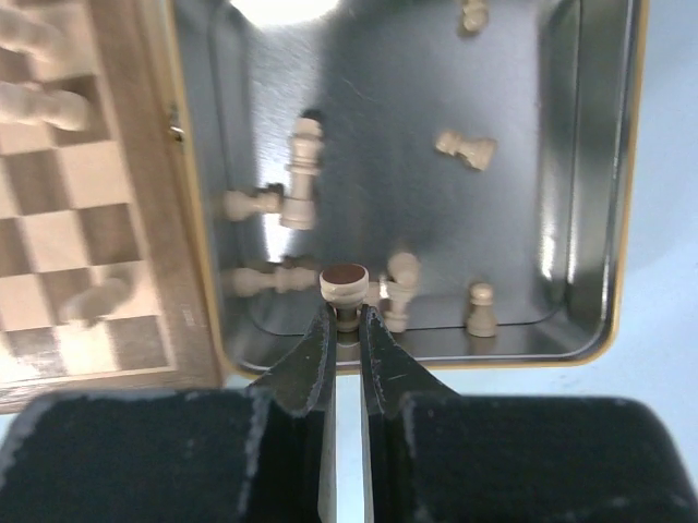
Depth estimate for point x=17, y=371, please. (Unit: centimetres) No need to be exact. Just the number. 24
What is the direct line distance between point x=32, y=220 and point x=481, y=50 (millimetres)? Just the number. 242
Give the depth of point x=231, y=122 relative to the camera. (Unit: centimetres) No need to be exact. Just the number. 22
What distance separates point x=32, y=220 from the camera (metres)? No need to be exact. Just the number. 0.22
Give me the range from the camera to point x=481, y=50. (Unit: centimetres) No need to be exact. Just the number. 21
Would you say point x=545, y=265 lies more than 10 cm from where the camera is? yep
